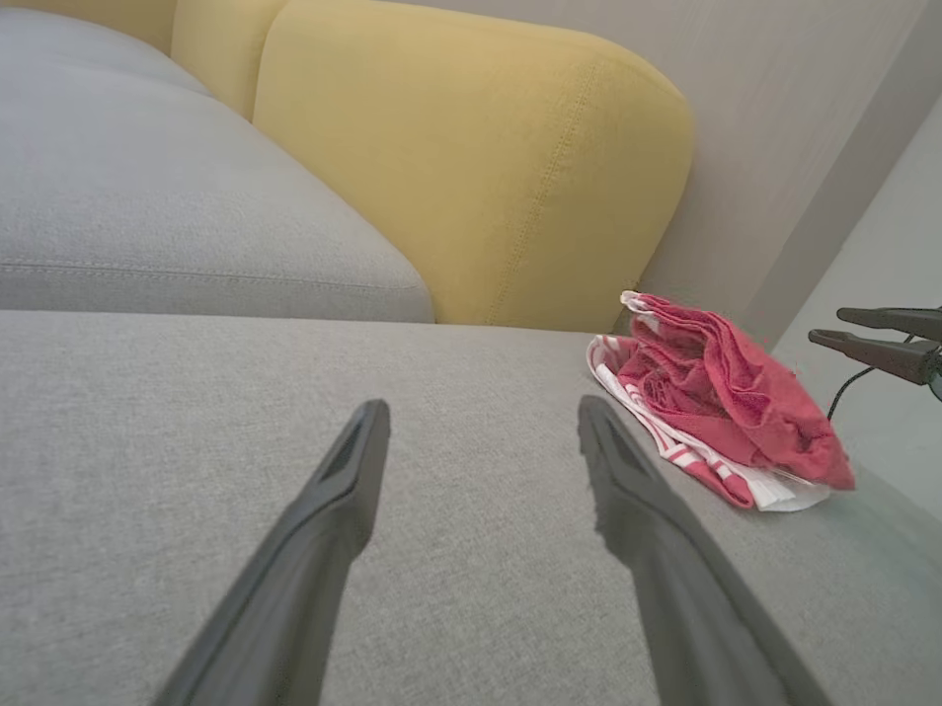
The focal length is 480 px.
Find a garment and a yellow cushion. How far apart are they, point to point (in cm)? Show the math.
Garment: pixel (710, 381), depth: about 32.9 cm
Yellow cushion: pixel (491, 129), depth: about 60.5 cm
Gap in the image plane: about 34.3 cm
Depth gap = 60.5 - 32.9 = 27.6 cm
Total distance = sqrt(gap in the image plane^2 + depth gap^2) = sqrt(34.3^2 + 27.6^2) = 44.0 cm
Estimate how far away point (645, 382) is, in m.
0.374
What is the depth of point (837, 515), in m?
0.355
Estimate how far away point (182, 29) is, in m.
1.867
